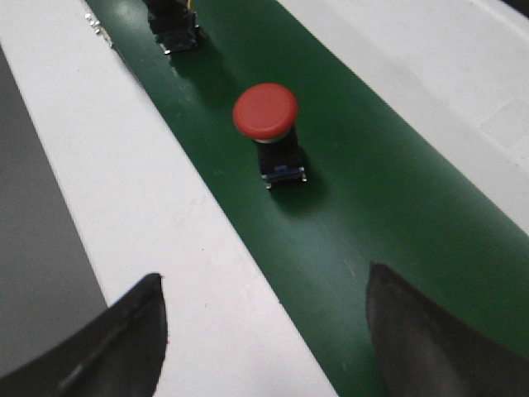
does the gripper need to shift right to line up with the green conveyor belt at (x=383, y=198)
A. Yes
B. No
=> A. Yes
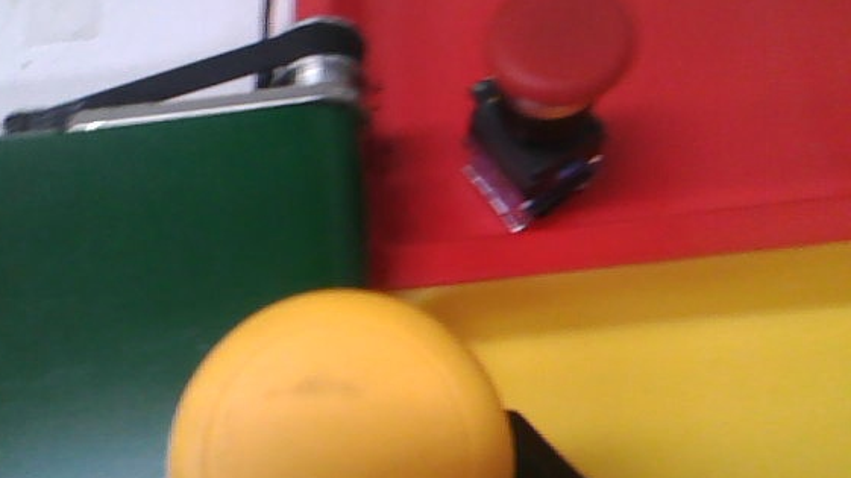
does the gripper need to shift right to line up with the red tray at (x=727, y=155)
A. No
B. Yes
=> B. Yes
